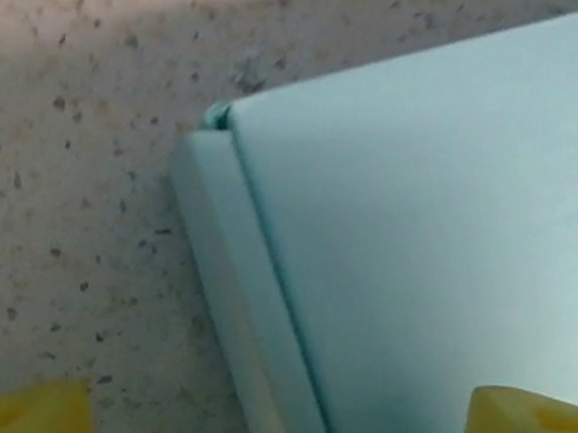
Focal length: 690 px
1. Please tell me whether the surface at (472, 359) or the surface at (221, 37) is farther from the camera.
surface at (221, 37)
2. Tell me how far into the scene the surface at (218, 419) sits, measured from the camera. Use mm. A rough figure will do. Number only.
139
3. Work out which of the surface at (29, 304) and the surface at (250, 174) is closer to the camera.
surface at (250, 174)
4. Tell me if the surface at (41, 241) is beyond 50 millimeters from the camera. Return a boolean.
True
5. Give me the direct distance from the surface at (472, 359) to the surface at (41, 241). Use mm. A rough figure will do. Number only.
82
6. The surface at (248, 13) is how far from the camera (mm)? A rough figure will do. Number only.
150
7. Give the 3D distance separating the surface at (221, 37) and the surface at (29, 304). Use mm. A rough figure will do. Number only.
68
